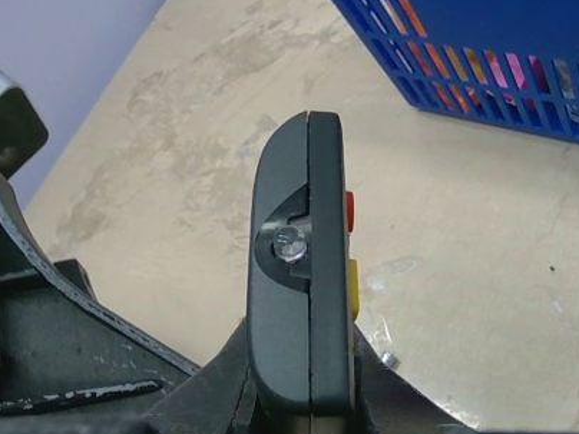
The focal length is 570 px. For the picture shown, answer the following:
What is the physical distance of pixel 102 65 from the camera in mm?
868

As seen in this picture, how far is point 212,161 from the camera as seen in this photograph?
2.000 feet

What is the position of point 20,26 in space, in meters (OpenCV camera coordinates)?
(-0.357, -0.253, 0.776)

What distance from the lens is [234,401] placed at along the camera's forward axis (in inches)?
3.36

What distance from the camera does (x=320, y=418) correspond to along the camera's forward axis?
70 mm

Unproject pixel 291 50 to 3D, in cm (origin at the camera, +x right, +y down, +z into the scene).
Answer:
(0.3, -18.6, 64.8)

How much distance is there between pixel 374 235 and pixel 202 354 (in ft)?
0.57

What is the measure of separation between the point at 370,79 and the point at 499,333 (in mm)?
293

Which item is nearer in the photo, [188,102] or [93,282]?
[93,282]

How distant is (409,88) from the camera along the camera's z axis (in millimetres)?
470

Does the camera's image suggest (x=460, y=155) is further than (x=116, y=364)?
Yes

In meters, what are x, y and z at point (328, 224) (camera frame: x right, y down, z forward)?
(0.006, 0.001, 0.079)

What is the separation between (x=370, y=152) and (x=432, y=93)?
7.5cm

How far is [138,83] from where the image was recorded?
0.80 m

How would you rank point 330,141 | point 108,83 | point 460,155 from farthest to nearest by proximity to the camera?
point 108,83 → point 460,155 → point 330,141

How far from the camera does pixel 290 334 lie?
7.2 cm

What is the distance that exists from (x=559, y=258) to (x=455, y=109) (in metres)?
0.15

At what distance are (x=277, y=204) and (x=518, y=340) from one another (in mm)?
311

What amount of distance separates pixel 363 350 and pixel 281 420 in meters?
0.04

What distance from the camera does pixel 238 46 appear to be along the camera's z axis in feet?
2.33

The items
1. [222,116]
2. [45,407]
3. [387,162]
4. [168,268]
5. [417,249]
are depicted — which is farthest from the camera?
[222,116]

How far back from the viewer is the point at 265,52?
0.67 metres

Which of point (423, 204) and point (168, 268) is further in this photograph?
point (168, 268)
